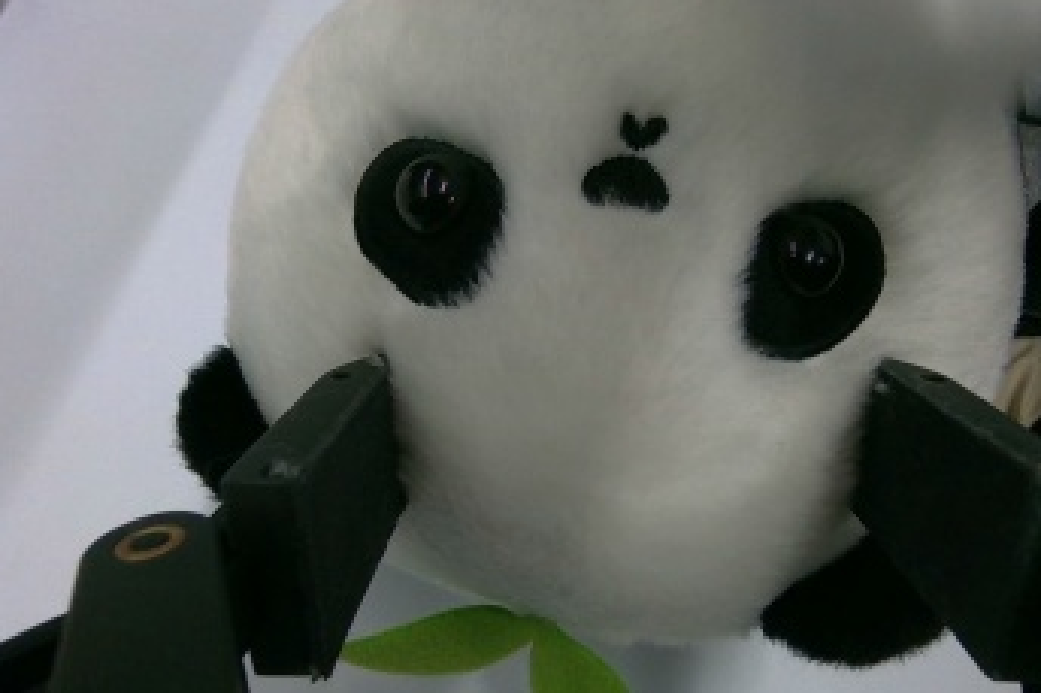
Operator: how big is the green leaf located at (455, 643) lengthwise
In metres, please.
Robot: 0.039 m
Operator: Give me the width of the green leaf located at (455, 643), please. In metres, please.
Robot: 0.012 m
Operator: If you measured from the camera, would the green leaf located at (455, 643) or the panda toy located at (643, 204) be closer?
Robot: the panda toy
